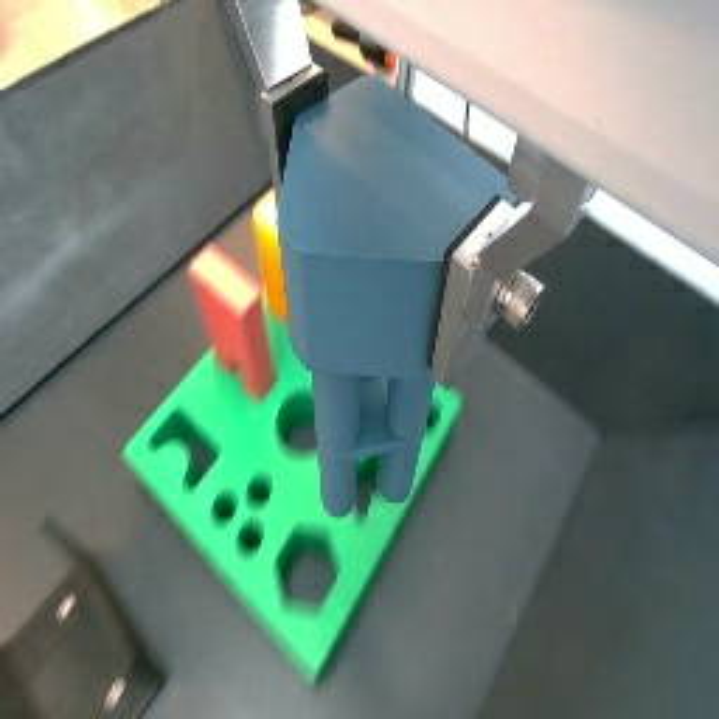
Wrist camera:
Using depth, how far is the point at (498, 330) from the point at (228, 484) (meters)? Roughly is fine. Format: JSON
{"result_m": 0.32}
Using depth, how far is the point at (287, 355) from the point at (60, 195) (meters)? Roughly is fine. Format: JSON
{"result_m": 0.30}
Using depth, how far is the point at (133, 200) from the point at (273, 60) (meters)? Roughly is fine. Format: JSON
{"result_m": 0.47}
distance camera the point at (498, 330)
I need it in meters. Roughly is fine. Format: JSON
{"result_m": 0.51}
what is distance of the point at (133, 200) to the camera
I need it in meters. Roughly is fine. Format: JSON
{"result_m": 0.53}
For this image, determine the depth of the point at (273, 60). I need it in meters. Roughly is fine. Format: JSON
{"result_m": 0.13}
